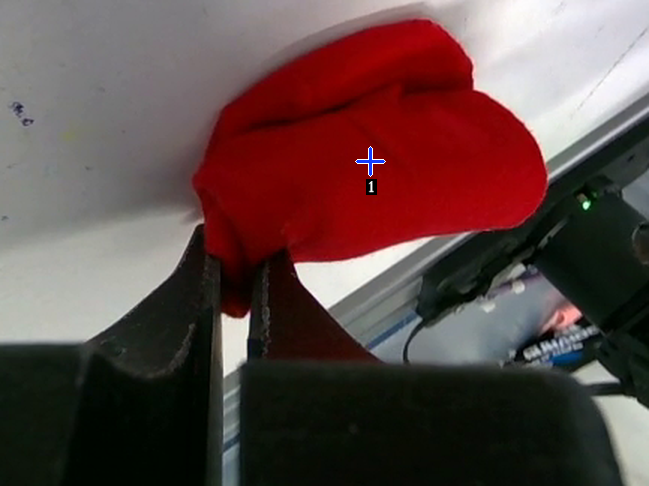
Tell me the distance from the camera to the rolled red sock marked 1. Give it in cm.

13.1 cm

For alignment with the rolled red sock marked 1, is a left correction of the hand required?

No

